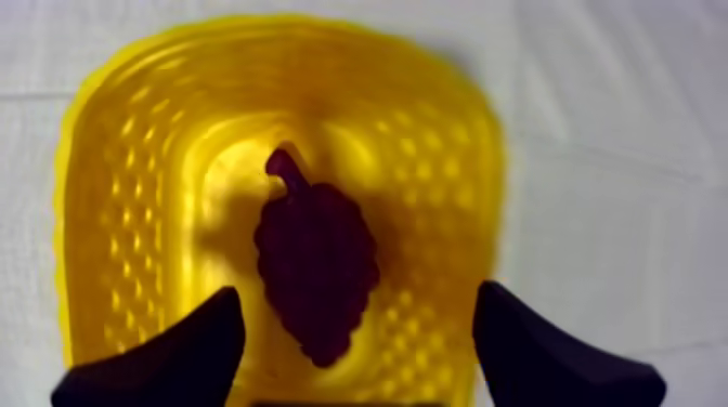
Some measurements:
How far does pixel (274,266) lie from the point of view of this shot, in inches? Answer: 8 inches
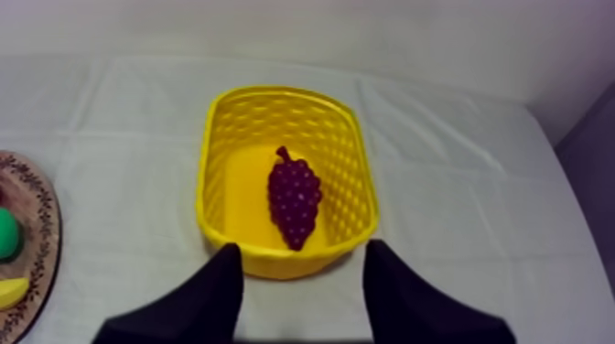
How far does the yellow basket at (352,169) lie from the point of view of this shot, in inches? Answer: 16 inches
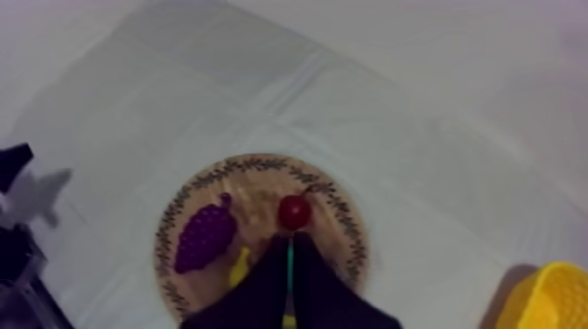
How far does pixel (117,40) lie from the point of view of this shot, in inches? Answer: 27 inches
